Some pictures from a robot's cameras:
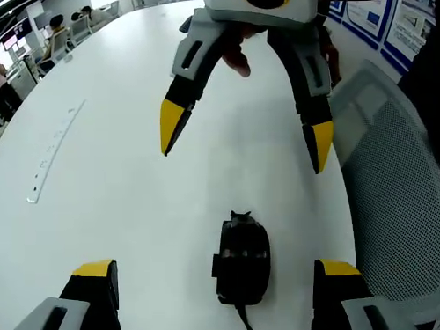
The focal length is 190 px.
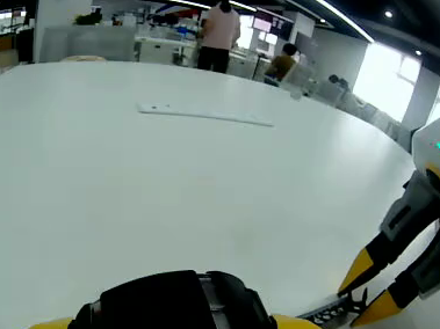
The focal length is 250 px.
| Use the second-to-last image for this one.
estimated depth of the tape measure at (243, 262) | 13.0cm |
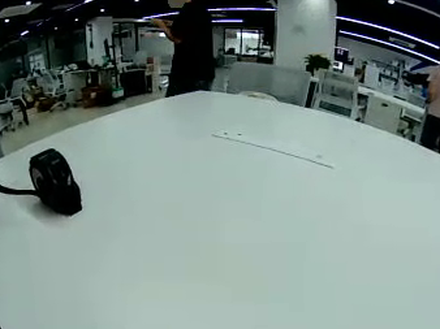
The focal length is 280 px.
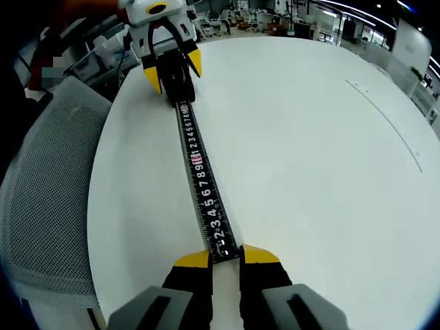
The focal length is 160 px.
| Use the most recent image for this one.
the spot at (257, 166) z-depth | 16.3cm |
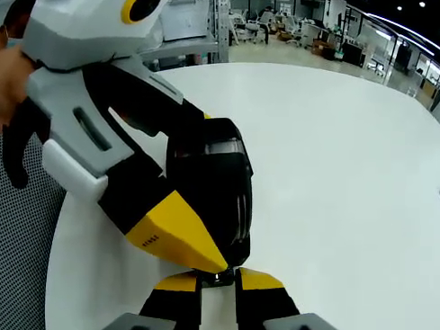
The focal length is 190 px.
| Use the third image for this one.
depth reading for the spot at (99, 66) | 477.4cm |
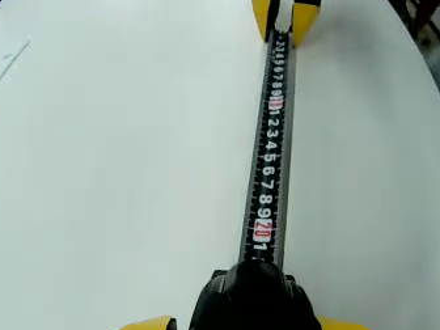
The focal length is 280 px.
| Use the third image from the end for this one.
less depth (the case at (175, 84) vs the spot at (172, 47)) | The case at (175, 84) |
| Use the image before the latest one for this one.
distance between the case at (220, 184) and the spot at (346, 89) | 45.7cm |
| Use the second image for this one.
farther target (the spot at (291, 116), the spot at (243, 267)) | The spot at (291, 116) |
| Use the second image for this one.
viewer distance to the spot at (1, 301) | 9.5cm |
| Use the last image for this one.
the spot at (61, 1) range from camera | 43.7cm |
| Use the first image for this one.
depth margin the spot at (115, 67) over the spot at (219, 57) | 33.1cm |
